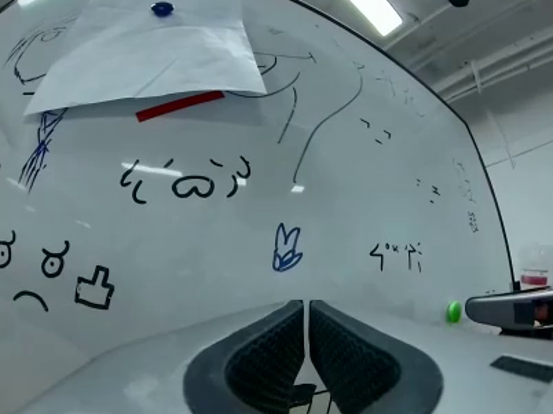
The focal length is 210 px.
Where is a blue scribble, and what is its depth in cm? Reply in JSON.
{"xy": [286, 257], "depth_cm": 15.4}
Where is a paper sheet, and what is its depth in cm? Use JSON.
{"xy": [212, 62], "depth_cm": 18.6}
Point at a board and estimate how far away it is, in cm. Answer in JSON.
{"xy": [301, 204], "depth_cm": 17.7}
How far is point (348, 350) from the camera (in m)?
0.074
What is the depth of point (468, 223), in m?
0.334
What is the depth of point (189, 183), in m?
0.140
